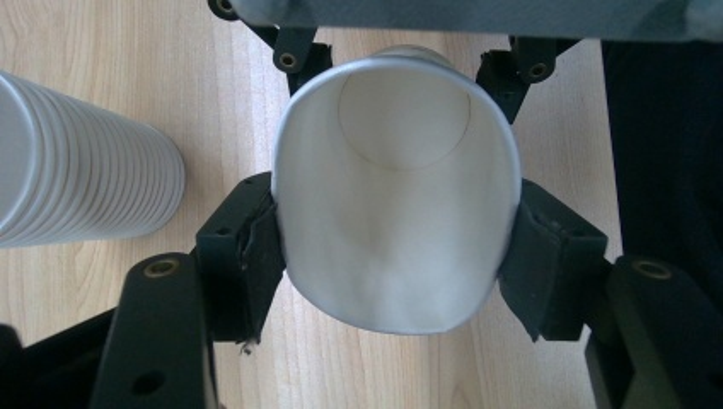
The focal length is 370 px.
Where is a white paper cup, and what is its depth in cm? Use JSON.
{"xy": [394, 186], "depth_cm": 15.3}
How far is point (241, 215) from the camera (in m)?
0.082
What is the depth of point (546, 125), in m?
0.216
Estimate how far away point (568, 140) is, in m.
0.214
